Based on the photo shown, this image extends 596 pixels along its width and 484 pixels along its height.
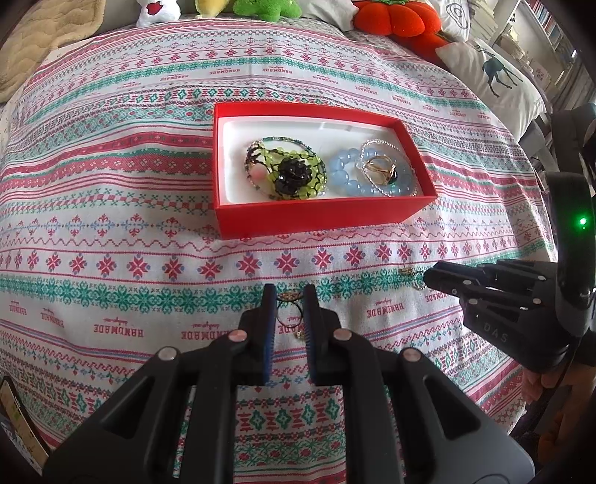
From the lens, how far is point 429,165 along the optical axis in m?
0.250

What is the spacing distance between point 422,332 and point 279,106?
23.0cm

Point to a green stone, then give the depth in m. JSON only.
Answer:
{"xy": [392, 178], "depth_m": 0.174}

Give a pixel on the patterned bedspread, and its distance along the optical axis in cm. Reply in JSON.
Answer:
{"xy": [148, 223], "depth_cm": 15.1}

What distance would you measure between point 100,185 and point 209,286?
0.434 ft

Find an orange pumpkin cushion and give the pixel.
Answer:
(394,18)

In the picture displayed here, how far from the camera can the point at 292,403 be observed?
0.411 ft

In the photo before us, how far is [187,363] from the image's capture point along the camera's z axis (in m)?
0.063

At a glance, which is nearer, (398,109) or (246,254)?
(246,254)

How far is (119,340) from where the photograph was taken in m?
0.117

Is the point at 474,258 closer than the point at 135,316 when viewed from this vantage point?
No

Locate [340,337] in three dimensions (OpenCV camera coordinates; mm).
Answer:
(18, 36, 73)

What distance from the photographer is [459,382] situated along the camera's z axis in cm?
14.5

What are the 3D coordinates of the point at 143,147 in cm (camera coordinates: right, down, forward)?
(-13.5, -8.1, 17.2)

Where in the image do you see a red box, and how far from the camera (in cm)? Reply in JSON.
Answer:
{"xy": [320, 214], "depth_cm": 15.6}

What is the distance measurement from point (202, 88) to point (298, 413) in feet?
1.039

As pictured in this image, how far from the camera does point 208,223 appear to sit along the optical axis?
0.577 feet

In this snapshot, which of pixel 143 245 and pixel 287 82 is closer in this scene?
pixel 143 245

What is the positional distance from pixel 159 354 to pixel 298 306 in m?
0.115

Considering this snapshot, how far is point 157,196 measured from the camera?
168 millimetres

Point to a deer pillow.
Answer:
(495,77)

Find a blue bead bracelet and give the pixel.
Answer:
(346, 171)

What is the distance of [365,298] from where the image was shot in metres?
0.172
